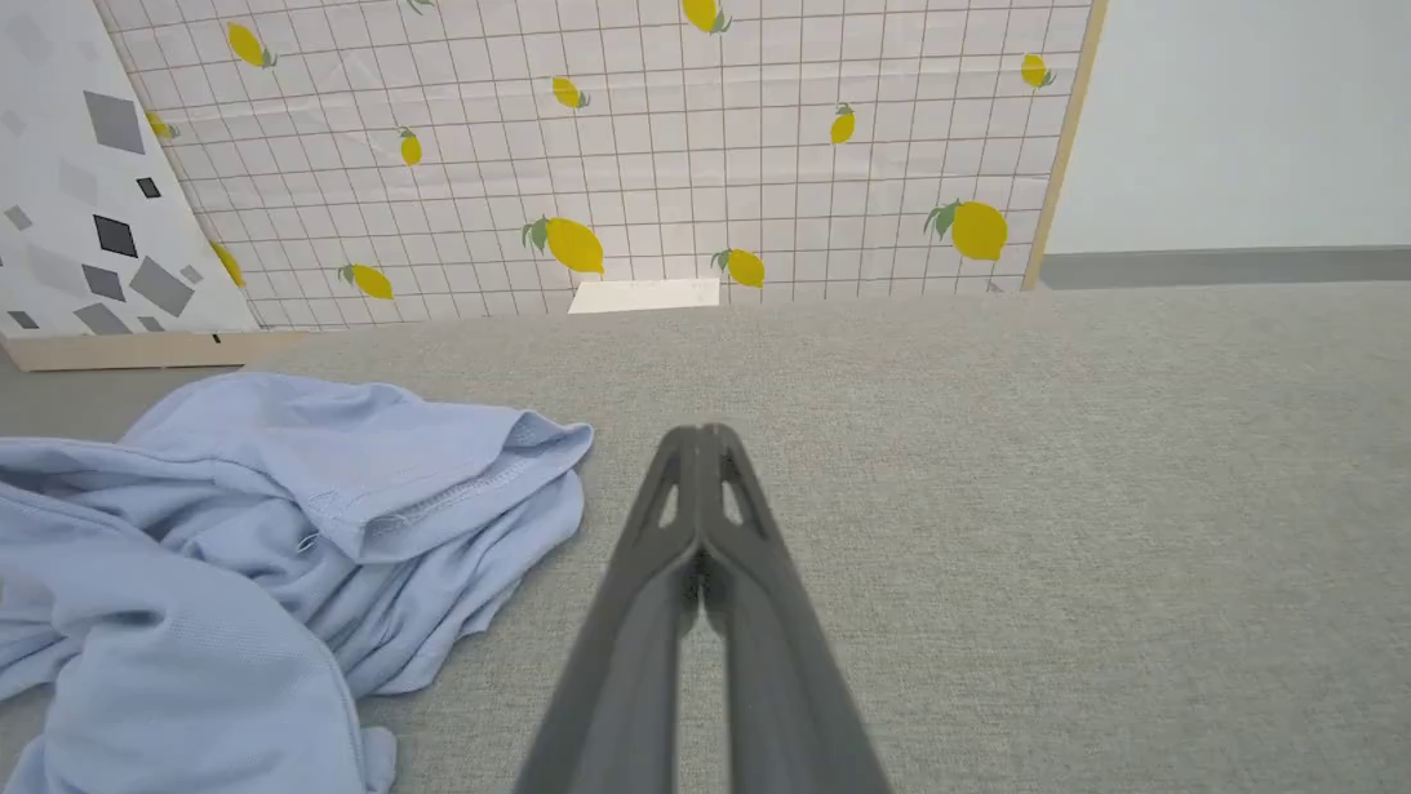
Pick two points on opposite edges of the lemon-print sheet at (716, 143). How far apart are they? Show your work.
Actual span ≈ 119.8 cm
Edges: (164, 143), (1057, 143)
Span in pixels = 1057 - 164 = 893 px
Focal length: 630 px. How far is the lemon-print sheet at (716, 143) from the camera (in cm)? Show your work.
Distance from the camera = focal length * actual span / span in pixels = 630 * 119.8 / 893 = 84.5 cm
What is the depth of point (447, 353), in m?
0.416
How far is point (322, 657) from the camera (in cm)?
18.5
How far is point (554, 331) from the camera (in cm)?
43.2
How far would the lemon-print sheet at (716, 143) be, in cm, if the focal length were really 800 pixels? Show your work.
Distance from the camera = focal length * actual span / span in pixels = 800 * 119.8 / 893 = 107.3 cm
